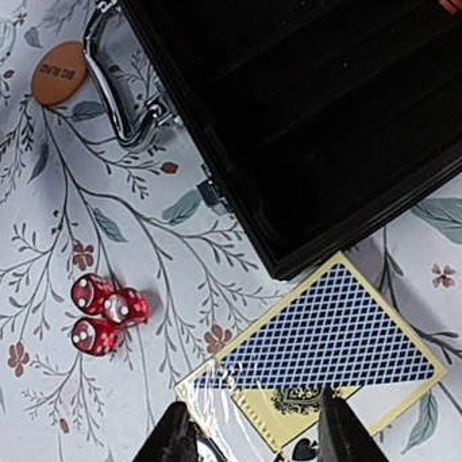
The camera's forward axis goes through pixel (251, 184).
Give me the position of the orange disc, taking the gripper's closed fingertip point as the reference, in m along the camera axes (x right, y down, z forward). -0.125, -0.125, 0.185
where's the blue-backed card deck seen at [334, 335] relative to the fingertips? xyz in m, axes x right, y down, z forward 0.030, 0.005, 0.073
